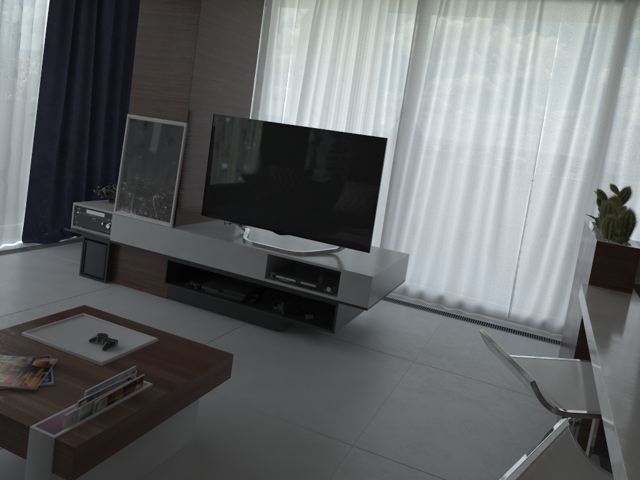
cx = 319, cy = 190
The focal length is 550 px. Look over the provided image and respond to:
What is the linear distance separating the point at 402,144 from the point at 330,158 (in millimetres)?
1335

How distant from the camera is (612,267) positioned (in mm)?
2453

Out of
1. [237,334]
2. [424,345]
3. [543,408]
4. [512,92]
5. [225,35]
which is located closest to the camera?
[543,408]

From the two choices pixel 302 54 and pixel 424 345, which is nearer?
pixel 424 345

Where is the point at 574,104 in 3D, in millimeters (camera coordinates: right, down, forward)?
(1851, -632, 4023)

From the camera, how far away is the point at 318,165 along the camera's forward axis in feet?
11.3

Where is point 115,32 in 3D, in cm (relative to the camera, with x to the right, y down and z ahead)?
(-191, -148, 516)

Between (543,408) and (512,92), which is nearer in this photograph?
(543,408)

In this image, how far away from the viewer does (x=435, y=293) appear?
4.54 m

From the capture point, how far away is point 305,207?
3.50 meters

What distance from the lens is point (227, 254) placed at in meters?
3.50

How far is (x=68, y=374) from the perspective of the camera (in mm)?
1869

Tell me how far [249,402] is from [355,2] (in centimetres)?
345

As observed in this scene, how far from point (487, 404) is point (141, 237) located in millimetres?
2406

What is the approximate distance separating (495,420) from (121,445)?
1825 mm

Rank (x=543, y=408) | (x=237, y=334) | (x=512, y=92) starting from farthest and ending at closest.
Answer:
(x=512, y=92) → (x=237, y=334) → (x=543, y=408)

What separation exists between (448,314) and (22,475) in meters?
3.24

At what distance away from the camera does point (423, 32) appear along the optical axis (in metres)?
4.48

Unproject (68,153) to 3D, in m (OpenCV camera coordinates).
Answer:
(-2.21, -0.33, 4.86)

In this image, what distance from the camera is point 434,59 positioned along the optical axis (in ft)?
14.5

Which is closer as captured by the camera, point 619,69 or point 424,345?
point 424,345

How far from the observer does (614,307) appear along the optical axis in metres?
2.14

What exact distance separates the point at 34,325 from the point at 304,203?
5.64ft
